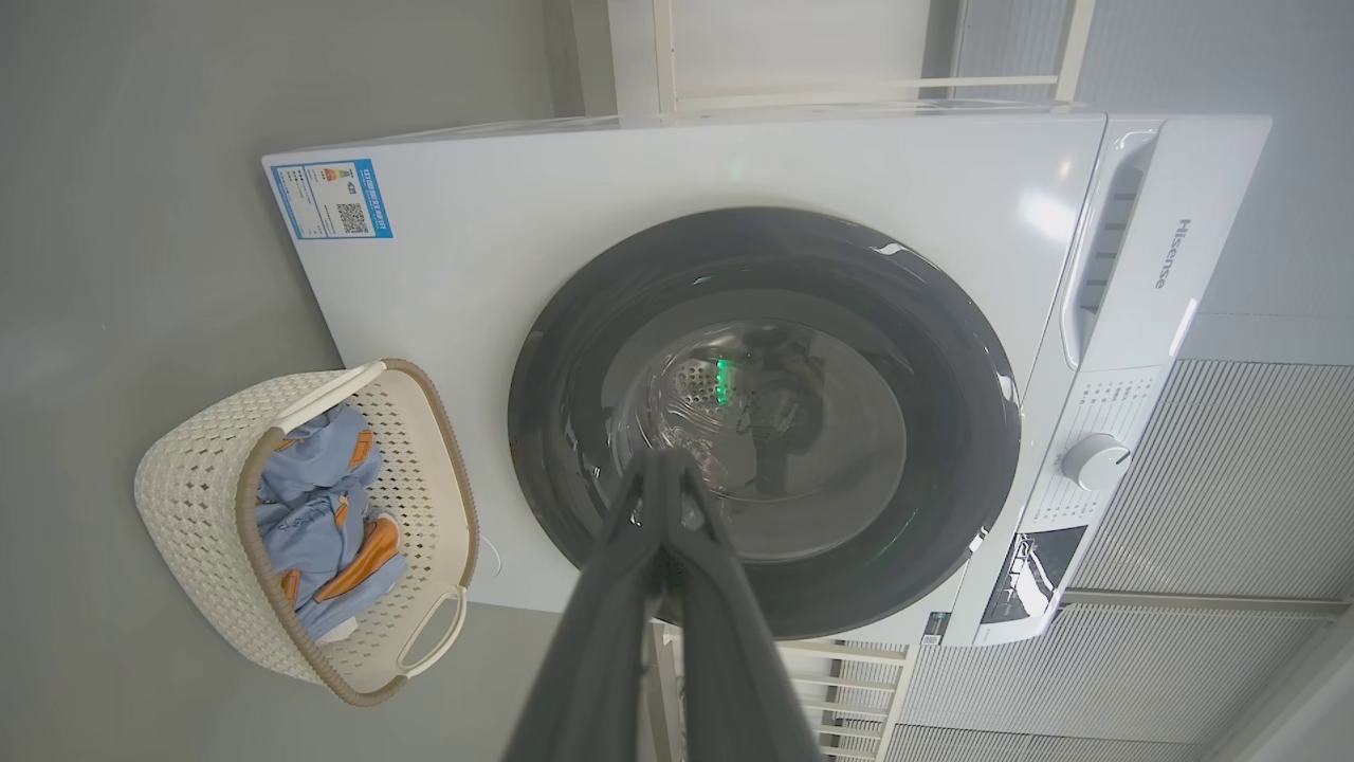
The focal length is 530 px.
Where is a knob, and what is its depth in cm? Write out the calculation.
Pixel: (1096, 459)
Opposite edges: (1078, 484), (1115, 438)
Span in pixels = √((1115 - 1078)² + (484 - 438)²) = 59 px
Actual span ≈ 5.1 cm
Depth = focal length · actual span / span in pixels = 530 · 5.1 / 59 = 45.8 cm
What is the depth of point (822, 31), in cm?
101.0
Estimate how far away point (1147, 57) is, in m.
0.886
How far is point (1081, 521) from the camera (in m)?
0.510
